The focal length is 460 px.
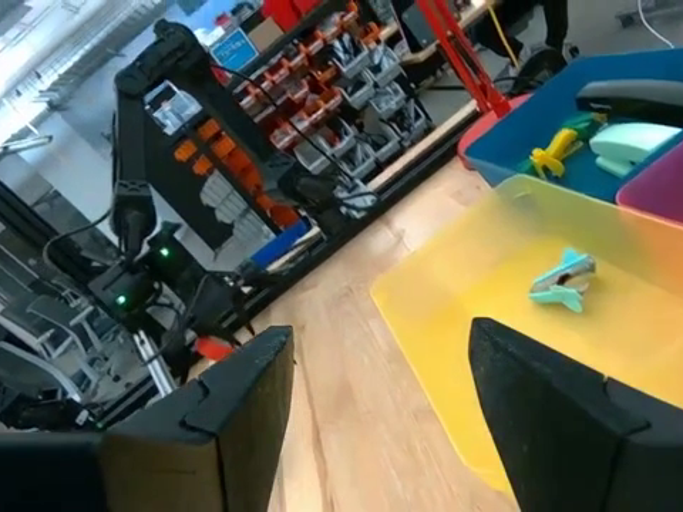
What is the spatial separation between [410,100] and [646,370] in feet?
7.426

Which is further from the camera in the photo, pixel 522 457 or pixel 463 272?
pixel 463 272

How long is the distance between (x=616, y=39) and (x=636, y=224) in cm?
316.4

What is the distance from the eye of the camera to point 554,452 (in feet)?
0.235

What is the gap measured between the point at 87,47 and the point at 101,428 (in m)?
4.377

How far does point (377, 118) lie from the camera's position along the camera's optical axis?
2.307m

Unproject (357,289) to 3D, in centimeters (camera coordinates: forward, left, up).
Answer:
(62.6, -2.2, -4.6)

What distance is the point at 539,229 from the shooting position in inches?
17.69

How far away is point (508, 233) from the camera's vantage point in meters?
0.455

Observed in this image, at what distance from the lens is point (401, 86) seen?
7.553 ft

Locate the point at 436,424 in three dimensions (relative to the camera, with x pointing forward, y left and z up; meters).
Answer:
(0.366, -0.075, -0.135)

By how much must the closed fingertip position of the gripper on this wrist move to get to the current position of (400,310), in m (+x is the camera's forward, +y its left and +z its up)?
(0.351, -0.050, -0.036)

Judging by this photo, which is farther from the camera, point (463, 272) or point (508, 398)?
point (463, 272)

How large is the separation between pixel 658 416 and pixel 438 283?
1.327 feet

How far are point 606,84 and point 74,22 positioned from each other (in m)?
4.580

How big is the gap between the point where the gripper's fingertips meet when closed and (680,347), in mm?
196

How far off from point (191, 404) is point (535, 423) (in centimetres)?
5.6

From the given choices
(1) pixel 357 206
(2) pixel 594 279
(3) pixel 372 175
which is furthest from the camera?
(3) pixel 372 175

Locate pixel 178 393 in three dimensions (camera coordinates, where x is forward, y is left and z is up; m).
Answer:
(0.068, 0.024, -0.020)

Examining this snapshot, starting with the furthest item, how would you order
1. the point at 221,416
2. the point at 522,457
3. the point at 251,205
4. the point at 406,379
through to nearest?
the point at 251,205 → the point at 406,379 → the point at 522,457 → the point at 221,416

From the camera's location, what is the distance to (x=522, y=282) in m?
0.426

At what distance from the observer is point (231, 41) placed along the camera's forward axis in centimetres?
225.5

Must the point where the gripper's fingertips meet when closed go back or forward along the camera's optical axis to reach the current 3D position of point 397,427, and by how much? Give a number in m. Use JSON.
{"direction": "forward", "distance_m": 0.280}

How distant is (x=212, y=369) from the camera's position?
0.075m

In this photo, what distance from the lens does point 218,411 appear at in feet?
0.204

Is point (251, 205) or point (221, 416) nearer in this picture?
point (221, 416)

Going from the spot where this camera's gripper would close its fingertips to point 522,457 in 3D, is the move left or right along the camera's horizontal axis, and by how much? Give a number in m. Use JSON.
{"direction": "right", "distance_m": 0.023}
